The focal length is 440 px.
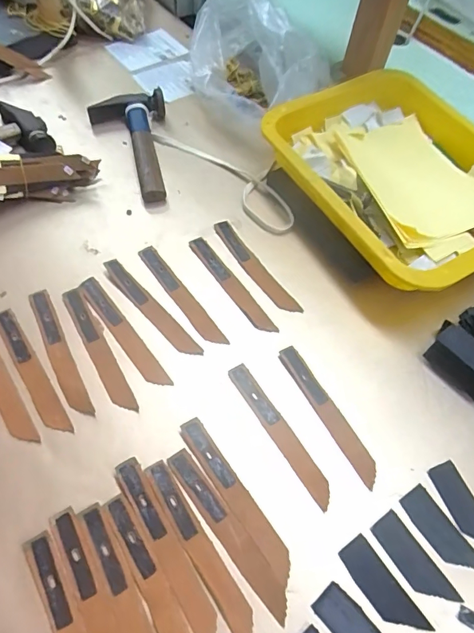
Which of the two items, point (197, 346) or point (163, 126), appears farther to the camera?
point (163, 126)

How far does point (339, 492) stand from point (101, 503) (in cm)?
16.9

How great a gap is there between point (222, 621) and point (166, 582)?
4.2 cm

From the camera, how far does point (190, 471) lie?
32.1 cm

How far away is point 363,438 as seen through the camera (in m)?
0.343

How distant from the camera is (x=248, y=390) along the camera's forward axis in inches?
14.19

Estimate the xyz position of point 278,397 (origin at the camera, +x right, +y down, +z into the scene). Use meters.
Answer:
(0.033, 0.065, 0.355)

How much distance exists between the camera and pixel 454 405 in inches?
14.39

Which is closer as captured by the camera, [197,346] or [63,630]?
[63,630]

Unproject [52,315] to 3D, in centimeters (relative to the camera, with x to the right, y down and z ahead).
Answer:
(-16.0, -0.1, 38.3)

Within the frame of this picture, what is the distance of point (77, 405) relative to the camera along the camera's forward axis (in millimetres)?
344

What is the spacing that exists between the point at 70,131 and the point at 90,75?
0.122 meters

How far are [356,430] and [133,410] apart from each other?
0.175m

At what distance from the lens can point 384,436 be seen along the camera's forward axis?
346 millimetres

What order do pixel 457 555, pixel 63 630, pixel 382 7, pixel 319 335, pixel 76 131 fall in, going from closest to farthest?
pixel 63 630
pixel 457 555
pixel 319 335
pixel 382 7
pixel 76 131

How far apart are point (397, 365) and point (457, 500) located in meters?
0.112

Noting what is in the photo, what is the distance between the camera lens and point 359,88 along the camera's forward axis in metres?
0.482

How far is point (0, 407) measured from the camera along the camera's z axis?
1.108ft

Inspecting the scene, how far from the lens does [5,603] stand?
0.893 feet

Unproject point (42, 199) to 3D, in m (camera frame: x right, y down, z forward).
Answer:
(-0.199, -0.119, 0.451)

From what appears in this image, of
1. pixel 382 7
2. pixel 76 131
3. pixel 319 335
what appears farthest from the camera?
pixel 76 131

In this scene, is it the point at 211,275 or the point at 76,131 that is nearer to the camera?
the point at 211,275

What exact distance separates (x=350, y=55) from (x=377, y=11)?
0.053m
